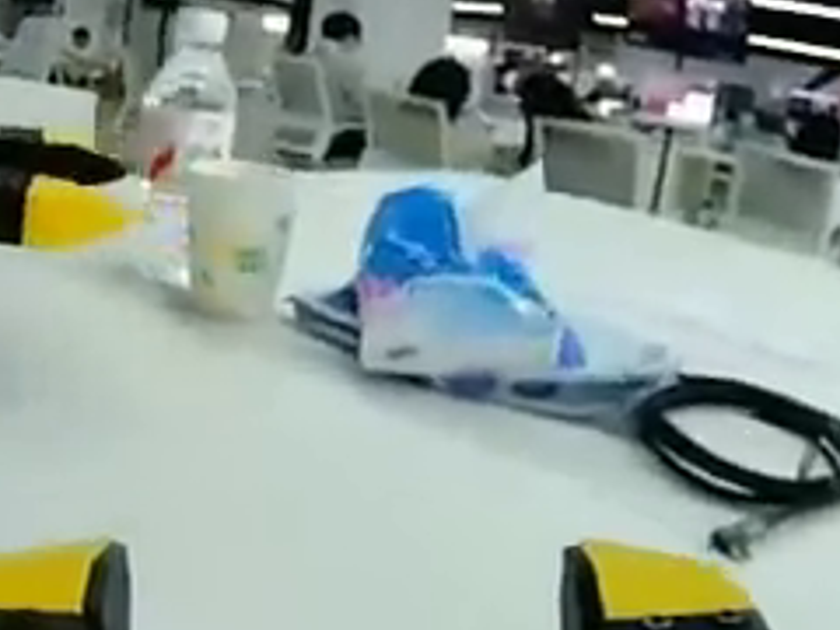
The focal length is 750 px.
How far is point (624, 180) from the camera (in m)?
2.49
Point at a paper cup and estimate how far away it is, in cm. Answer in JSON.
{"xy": [236, 201], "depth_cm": 42.3}
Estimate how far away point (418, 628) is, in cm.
19.8
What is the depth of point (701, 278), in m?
0.73
